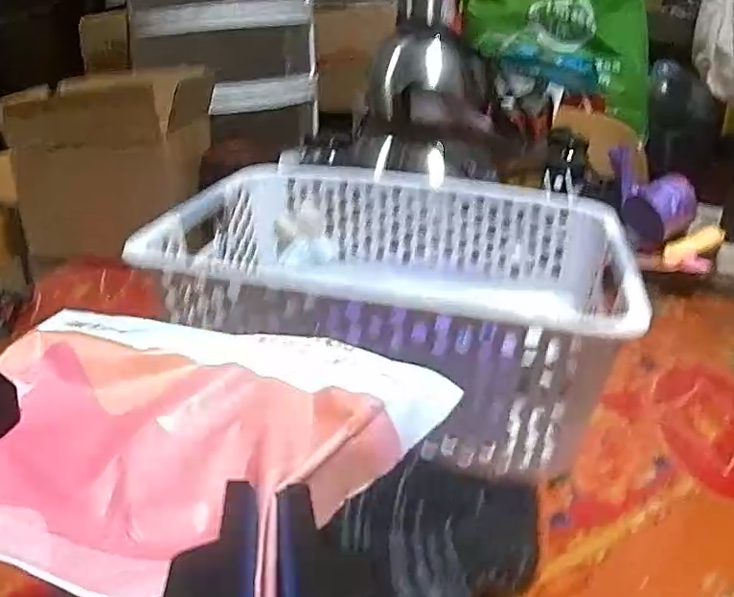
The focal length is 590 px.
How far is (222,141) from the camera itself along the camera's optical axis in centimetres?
65.9

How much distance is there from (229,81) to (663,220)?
52.7 centimetres

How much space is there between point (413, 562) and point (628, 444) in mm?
215

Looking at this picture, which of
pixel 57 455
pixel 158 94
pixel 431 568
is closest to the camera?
pixel 57 455

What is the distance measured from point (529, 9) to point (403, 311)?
39.12 inches

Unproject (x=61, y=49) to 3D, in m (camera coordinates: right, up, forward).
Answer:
(-0.657, 0.582, 1.111)

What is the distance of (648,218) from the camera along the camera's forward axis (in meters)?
0.63

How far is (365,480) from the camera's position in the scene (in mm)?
146

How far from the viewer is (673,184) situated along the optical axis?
0.64m

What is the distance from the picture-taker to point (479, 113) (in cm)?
50.1

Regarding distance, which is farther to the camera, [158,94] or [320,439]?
[158,94]

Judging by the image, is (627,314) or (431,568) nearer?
(431,568)

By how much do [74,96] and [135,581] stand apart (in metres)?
0.55

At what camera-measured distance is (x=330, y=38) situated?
102.8 centimetres

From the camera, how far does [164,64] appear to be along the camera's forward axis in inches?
25.37

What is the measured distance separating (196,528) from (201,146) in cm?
56.6

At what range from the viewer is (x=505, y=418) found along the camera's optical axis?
0.32 metres

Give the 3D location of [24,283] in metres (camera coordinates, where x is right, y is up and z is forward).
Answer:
(-0.367, 0.022, 0.558)

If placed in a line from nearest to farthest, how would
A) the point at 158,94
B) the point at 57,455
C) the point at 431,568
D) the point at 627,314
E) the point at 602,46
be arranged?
the point at 57,455 < the point at 431,568 < the point at 627,314 < the point at 158,94 < the point at 602,46

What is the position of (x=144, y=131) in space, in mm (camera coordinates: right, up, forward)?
(-214, 169, 535)

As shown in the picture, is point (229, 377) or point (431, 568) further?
point (431, 568)

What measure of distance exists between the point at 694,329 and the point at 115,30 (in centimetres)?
116.8

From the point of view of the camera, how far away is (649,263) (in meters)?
0.58
